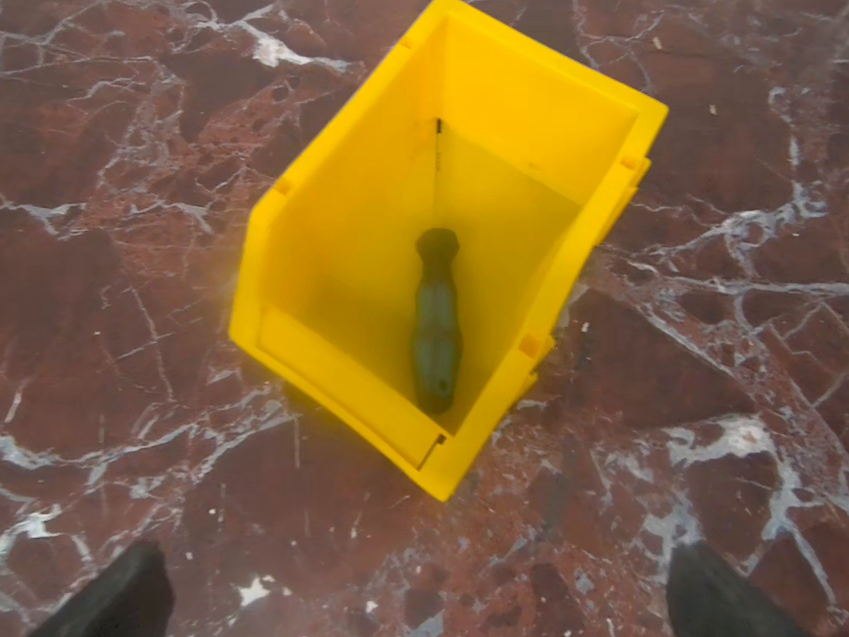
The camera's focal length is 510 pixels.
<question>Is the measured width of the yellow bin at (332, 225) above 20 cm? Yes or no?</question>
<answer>No</answer>
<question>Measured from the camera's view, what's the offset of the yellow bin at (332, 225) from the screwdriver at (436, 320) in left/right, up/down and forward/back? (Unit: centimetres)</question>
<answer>5.3 cm left / 4.4 cm up / 1.9 cm forward</answer>
